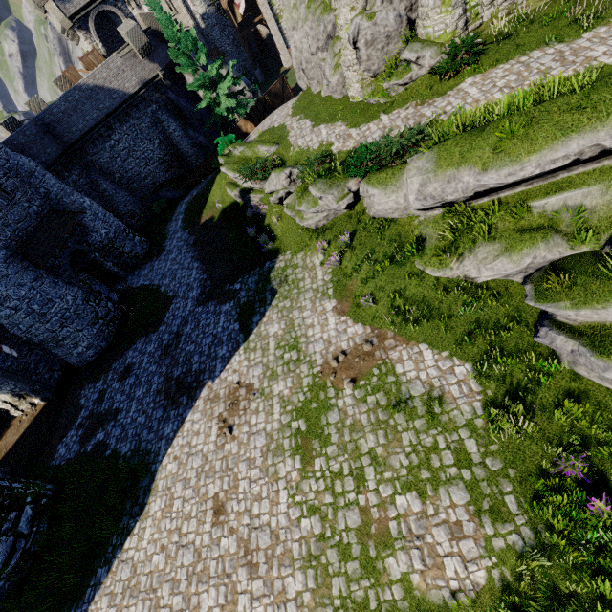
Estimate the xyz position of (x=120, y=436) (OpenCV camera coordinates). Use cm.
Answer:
(-881, 622, 1457)

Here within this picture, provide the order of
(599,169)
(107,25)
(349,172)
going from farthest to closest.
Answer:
1. (107,25)
2. (349,172)
3. (599,169)

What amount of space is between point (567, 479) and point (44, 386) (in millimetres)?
25505

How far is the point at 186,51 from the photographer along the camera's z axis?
23438 mm

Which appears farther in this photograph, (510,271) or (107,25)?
(107,25)

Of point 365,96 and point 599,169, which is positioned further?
point 365,96

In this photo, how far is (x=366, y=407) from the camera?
9625mm

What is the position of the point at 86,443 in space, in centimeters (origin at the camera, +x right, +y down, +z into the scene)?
(-1108, 693, 1545)

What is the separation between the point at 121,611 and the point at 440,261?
1531 centimetres

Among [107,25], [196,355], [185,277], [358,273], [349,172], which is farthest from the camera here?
[107,25]

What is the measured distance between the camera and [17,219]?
1878 centimetres

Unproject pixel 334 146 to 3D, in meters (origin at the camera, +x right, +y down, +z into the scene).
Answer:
(1.48, -8.37, 16.08)

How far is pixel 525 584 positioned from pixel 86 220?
95.4 ft

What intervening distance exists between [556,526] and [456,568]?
226 centimetres

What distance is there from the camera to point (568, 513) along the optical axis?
639 cm

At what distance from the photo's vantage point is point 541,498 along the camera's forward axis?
6766 mm

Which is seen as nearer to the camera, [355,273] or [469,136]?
[469,136]

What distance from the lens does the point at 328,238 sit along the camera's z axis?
1454 cm

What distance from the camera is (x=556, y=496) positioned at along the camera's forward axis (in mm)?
6691

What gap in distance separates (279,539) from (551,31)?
19.6 m

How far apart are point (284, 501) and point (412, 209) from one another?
11.0 metres

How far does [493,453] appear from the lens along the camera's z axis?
7605mm

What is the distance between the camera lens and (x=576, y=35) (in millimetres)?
10516
